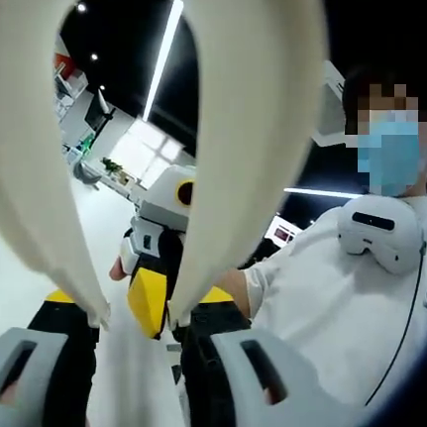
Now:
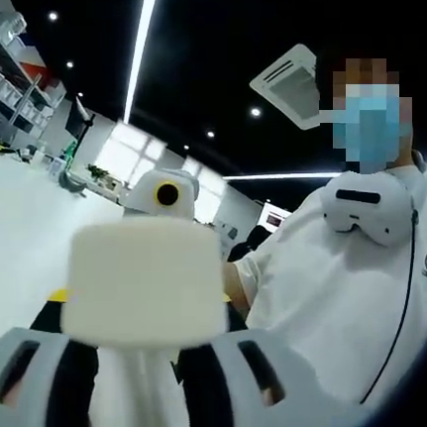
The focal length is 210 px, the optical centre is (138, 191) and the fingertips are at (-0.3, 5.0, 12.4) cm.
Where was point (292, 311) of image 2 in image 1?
[296, 328]
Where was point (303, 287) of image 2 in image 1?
[309, 304]
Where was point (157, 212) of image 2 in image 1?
[177, 210]
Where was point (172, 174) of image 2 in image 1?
[196, 173]
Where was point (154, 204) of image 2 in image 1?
[174, 202]
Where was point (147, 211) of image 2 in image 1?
[167, 208]
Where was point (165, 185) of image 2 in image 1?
[188, 183]
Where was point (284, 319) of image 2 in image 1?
[287, 335]
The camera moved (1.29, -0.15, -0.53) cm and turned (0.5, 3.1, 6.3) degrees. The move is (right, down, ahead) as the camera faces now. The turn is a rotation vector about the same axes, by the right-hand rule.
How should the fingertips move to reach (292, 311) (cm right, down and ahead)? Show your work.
Same point in image 1: (296, 328)
Lens distortion: too large to triangulate
Depth ≈ 19.4 cm
Right of the camera ≈ 21.4 cm
Down from the camera ≈ 16.6 cm
From the fingertips = (right, down, depth) − fingertips = (21.4, 16.6, 19.4) − (-0.3, 5.0, 12.4) = (21.7, 11.6, 7.0) cm
Between the fingers? no
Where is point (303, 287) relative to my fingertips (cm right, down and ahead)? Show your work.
Same point in image 1: (309, 304)
Lens distortion: too large to triangulate
Depth ≈ 20.4 cm
Right of the camera ≈ 23.5 cm
Down from the camera ≈ 13.7 cm
From the fingertips = (right, down, depth) − fingertips = (23.5, 13.7, 20.4) − (-0.3, 5.0, 12.4) = (23.8, 8.7, 8.0) cm
Between the fingers? no
